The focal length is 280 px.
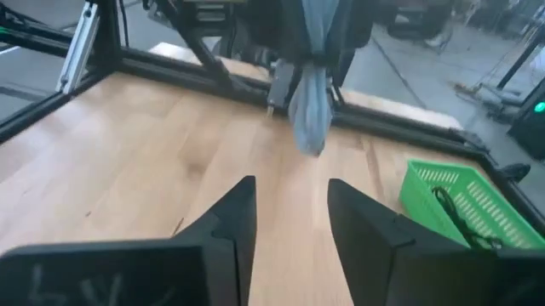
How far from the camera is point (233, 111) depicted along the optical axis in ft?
1.58

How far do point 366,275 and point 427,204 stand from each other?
312 millimetres

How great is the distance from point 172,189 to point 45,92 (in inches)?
10.54

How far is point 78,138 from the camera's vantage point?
1.149 feet

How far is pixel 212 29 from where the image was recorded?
0.20 metres

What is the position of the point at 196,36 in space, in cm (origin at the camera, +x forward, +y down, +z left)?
(20.2, -8.5, 5.5)

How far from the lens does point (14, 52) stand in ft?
1.56

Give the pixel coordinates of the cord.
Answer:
(461, 224)

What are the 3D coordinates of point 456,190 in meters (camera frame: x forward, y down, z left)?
(0.408, 0.058, -0.273)

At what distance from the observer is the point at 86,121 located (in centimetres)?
37.9

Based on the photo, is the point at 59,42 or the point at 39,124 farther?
the point at 59,42

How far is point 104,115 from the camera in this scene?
39.8 centimetres

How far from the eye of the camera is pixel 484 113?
10.450 feet

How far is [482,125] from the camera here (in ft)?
9.71

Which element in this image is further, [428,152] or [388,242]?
[428,152]

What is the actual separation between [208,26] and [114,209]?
0.21 meters

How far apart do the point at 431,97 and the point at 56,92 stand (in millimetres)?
3497

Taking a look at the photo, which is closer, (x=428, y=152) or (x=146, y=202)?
(x=146, y=202)
